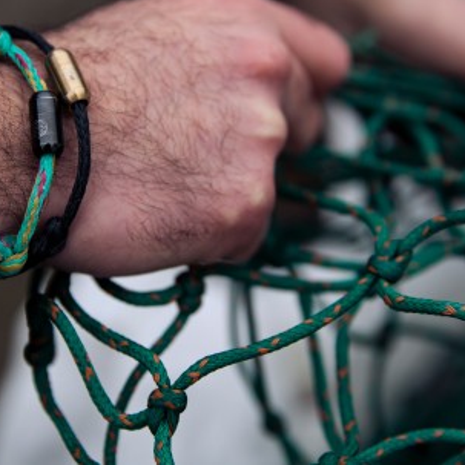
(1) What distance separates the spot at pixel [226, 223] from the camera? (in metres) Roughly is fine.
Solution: Approx. 0.37 metres.
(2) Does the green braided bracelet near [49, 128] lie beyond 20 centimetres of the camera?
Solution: Yes.
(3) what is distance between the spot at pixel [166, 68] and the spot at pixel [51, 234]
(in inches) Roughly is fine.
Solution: Approx. 3 inches.
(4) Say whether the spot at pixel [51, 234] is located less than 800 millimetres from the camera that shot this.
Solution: Yes.
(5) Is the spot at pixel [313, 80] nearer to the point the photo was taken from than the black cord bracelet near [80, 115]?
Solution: No.
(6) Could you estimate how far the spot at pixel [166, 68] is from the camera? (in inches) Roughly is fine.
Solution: Approx. 15 inches.
